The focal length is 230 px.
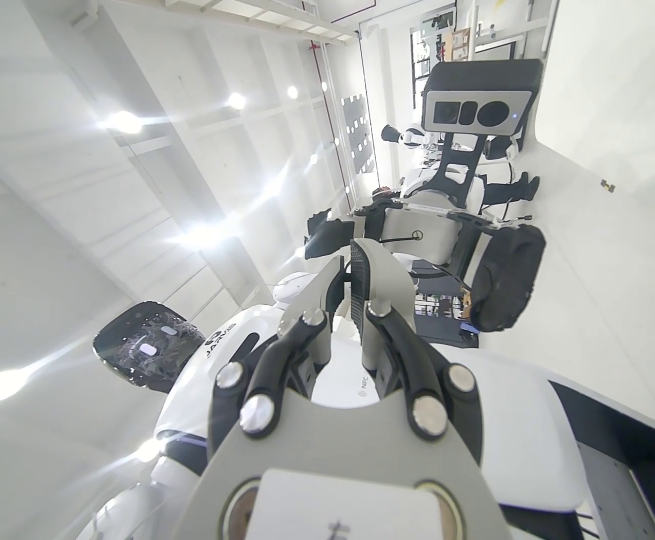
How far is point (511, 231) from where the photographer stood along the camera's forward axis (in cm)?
12.2

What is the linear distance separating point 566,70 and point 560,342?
208.5 cm

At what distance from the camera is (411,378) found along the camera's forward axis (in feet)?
0.213

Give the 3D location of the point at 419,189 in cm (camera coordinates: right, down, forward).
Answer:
(7.7, -6.7, 24.3)

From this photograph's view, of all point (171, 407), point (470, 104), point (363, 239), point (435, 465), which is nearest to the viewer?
point (435, 465)

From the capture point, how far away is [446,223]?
0.578 feet

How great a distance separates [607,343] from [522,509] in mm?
1633

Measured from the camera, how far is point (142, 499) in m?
0.302

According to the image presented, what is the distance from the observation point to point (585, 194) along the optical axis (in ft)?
4.822

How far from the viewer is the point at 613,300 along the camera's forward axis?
1.209 m

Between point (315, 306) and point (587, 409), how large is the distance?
0.524 m

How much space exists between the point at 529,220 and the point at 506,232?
281.9 cm

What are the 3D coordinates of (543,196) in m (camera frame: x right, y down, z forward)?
(1.758, -0.507, 2.045)

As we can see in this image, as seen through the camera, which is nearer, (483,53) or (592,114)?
(592,114)

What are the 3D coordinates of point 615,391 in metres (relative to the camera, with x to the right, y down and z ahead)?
(1.385, 0.718, 1.170)

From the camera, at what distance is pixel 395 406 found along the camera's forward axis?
6.2 centimetres

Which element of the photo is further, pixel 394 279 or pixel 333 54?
pixel 333 54

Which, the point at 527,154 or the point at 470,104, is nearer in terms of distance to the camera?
the point at 470,104

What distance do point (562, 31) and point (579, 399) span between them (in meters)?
0.599

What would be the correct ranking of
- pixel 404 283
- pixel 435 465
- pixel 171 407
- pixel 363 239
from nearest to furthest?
pixel 435 465
pixel 404 283
pixel 363 239
pixel 171 407

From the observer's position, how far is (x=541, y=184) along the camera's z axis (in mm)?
2060

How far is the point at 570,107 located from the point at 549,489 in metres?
0.503

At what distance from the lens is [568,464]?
0.229 meters
